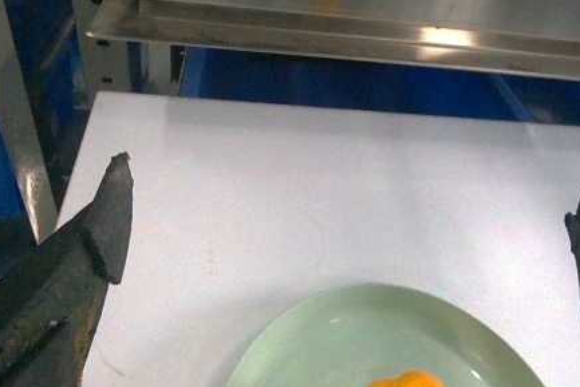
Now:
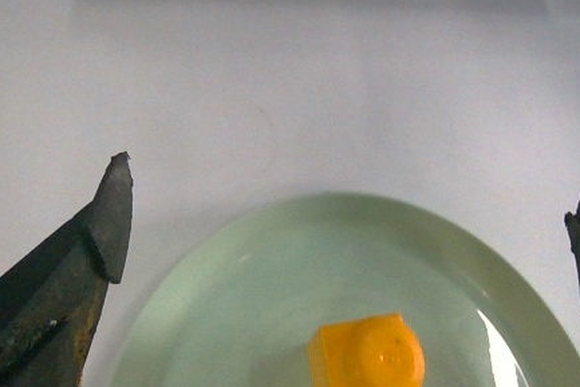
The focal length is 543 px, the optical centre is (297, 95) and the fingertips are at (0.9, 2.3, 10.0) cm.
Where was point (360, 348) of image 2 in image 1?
out of view
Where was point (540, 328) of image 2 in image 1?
out of view
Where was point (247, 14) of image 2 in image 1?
[298, 139]
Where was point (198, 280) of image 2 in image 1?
[272, 350]
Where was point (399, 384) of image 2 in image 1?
out of view
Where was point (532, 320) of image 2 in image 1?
out of view
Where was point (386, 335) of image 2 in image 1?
[422, 384]
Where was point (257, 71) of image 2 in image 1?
[308, 186]
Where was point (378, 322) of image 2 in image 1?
[415, 375]
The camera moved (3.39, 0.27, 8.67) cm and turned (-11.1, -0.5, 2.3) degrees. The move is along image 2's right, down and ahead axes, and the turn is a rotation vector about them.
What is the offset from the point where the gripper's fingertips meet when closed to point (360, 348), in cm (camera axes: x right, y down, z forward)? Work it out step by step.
In image 1: out of view, so can't triangulate
Depth ≈ 16.4 cm
Right of the camera = (x − centre x) × depth / focal length = (360 − 297) × 16.4 / 543 = 1.9 cm
Down from the camera = (y − centre y) × depth / focal length = (348 − 95) × 16.4 / 543 = 7.6 cm
From the fingertips = (right, down, depth) − fingertips = (1.9, 7.6, 16.4) − (0.9, 2.3, 10.0) = (1.0, 5.3, 6.4) cm
Between the fingers? no
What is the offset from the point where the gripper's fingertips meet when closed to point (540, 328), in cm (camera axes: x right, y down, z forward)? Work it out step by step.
In image 1: out of view, so can't triangulate
Depth ≈ 21.6 cm
Right of the camera ≈ 9.8 cm
Down from the camera ≈ 9.4 cm
From the fingertips = (right, down, depth) − fingertips = (9.8, 9.4, 21.6) − (0.9, 2.3, 10.0) = (8.9, 7.1, 11.6) cm
Between the fingers? no
